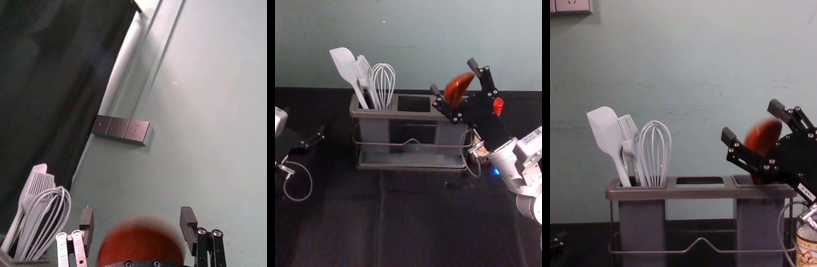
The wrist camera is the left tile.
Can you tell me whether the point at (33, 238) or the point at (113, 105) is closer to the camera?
the point at (33, 238)
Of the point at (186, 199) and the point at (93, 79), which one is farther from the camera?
the point at (93, 79)
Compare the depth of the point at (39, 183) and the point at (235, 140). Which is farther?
the point at (235, 140)
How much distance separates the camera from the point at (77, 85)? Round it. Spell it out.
ninety-four centimetres
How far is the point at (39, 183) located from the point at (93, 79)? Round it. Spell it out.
eighty centimetres
